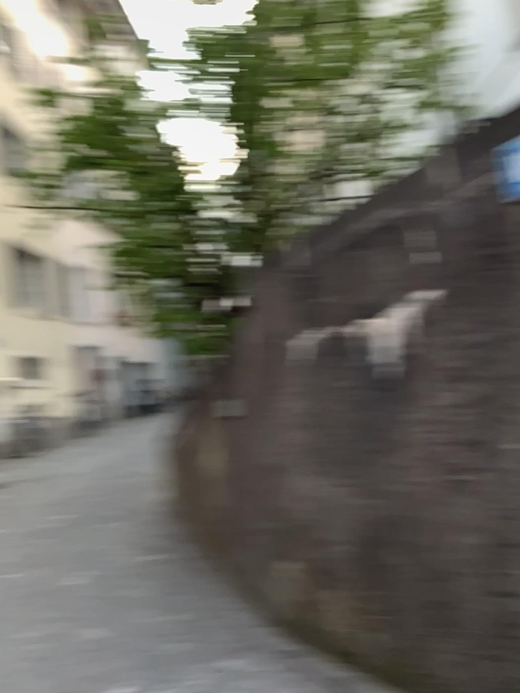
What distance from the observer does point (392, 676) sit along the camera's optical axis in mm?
3395

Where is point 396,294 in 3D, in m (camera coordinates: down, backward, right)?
(-0.22, -3.43, 0.58)

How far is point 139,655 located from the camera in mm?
4345

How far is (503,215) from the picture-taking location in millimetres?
2855

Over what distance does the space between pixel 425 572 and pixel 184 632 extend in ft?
6.29

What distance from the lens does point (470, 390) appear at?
3009mm

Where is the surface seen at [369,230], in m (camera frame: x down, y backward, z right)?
(-0.52, -3.59, 0.49)

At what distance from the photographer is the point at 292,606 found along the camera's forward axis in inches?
165

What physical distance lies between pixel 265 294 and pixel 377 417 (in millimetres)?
1184

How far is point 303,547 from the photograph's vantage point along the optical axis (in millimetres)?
4079

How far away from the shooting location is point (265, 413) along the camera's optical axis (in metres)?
4.43

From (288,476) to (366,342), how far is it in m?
0.98

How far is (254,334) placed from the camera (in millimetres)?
4543

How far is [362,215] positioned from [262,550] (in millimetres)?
2031

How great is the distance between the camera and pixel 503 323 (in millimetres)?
2858

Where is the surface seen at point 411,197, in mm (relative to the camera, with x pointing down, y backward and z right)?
(-619, -3327, 628)
